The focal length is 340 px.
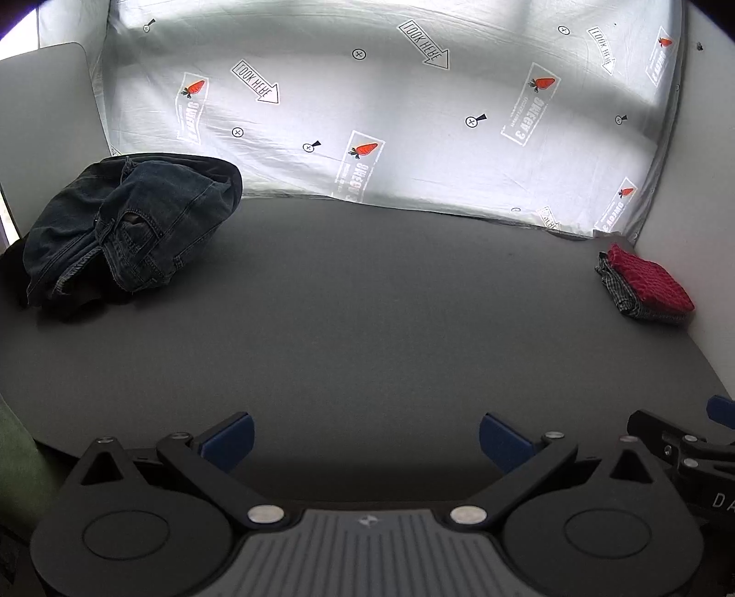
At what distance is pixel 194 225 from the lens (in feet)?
1.726

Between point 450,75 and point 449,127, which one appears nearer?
point 450,75

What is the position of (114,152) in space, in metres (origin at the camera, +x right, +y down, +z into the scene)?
(-0.708, -0.506, 0.666)

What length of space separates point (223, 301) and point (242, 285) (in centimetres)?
5.1

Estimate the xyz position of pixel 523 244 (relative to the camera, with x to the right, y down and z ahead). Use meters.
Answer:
(0.425, -0.237, 0.842)

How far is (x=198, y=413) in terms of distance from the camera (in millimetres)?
383

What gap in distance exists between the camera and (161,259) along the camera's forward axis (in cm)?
49.2

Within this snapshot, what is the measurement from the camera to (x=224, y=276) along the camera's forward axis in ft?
1.937

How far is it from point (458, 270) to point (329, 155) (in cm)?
43.3

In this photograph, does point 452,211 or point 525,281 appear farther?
point 452,211

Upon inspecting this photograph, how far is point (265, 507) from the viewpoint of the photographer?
0.063 m

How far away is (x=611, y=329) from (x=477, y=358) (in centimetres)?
38.9

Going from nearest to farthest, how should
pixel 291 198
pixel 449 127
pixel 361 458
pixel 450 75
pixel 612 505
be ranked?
pixel 612 505, pixel 361 458, pixel 450 75, pixel 449 127, pixel 291 198

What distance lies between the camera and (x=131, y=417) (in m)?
0.359

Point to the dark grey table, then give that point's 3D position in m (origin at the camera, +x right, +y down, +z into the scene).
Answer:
(368, 312), at (0.002, -0.032, 0.557)

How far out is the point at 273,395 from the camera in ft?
1.377

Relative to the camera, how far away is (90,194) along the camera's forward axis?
0.477 m

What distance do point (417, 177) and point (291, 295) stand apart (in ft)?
1.615

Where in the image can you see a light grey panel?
[46,115]
